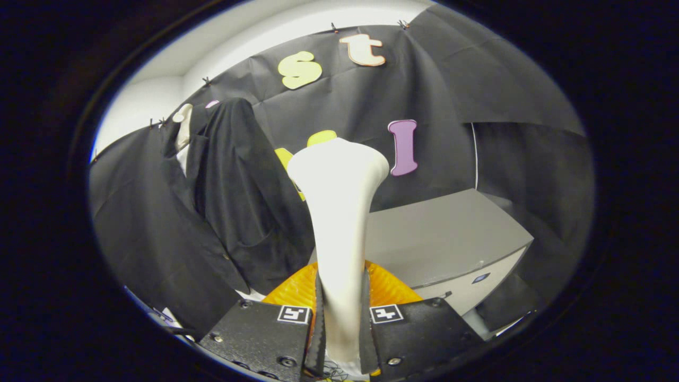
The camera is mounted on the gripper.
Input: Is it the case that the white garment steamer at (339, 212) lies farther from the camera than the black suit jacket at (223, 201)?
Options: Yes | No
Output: No
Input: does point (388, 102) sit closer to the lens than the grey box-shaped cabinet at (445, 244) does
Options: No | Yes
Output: No
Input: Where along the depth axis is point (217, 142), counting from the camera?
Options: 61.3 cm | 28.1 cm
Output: 28.1 cm
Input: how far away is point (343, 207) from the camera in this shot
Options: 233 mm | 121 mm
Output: 121 mm
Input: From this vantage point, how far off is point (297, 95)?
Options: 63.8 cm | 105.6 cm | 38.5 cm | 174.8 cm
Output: 63.8 cm
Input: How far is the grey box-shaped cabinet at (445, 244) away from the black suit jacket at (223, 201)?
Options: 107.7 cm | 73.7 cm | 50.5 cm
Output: 50.5 cm
